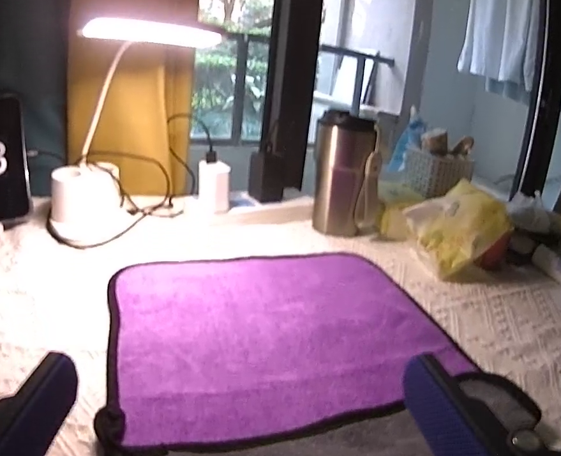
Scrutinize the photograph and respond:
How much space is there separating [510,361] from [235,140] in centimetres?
209.6

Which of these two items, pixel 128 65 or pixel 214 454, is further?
pixel 128 65

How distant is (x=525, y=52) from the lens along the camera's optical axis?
4.698 ft

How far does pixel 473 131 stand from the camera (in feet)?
7.77

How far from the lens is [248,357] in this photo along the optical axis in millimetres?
287

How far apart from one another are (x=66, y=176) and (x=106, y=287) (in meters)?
0.18

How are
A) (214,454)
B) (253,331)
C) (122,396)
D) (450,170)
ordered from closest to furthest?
1. (214,454)
2. (122,396)
3. (253,331)
4. (450,170)

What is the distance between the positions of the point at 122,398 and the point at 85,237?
25.2cm

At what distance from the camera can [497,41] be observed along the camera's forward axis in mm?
1563

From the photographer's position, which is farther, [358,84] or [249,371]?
[358,84]

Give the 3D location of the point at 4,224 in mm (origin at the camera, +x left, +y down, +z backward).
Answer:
(360, -9, -423)

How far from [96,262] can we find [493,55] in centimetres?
197.0

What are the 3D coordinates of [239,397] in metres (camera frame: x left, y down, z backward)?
(0.027, 0.116, -0.249)

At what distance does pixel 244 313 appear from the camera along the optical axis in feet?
1.12

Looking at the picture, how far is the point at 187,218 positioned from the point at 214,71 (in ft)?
5.92

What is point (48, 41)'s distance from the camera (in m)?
0.41

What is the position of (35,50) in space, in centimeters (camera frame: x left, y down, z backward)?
(31.7, -24.4, -40.8)

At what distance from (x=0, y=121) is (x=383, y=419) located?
54.8cm

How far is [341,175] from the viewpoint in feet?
1.65

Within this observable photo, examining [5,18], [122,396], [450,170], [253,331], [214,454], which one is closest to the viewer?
[214,454]

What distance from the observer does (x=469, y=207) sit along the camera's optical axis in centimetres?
43.8

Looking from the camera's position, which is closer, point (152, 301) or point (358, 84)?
point (152, 301)

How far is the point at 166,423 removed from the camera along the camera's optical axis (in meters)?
0.22
